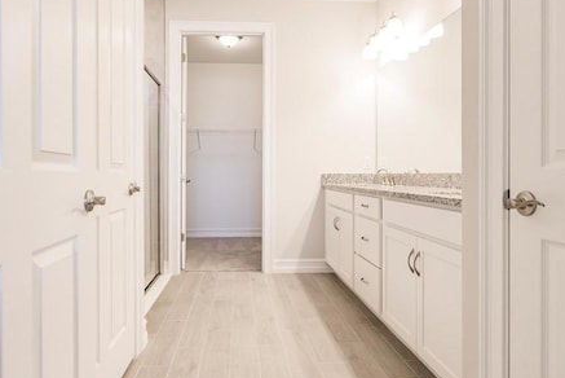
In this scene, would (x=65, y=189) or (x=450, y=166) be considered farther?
(x=450, y=166)

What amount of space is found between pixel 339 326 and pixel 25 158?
1.97 meters

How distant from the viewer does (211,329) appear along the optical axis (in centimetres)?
219

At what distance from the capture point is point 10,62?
67 centimetres

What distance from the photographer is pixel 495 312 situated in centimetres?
107

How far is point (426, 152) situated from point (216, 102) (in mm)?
3518

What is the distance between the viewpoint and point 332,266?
3.17 meters

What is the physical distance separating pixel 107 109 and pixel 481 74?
4.01 feet

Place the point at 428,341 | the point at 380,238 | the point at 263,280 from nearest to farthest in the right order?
the point at 428,341, the point at 380,238, the point at 263,280

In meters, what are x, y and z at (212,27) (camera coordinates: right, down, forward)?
(-0.63, -1.45, 3.29)

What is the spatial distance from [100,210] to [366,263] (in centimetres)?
161

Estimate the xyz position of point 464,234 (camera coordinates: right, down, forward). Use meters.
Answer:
(0.57, 0.14, 1.22)

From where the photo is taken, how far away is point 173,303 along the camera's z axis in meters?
2.62

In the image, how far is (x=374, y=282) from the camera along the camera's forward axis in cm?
222

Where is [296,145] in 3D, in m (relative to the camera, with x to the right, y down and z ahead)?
(0.12, -0.40, 3.48)

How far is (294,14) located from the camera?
3.41 meters

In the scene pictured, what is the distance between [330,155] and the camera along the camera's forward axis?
3.53 meters

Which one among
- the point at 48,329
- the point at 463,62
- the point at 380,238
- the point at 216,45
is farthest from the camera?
the point at 216,45

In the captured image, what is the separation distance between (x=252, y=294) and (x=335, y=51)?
2289 millimetres

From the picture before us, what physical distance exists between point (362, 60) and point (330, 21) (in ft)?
1.54

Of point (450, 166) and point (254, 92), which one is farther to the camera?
point (254, 92)

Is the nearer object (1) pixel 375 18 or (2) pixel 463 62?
(2) pixel 463 62

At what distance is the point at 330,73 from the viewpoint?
3499mm
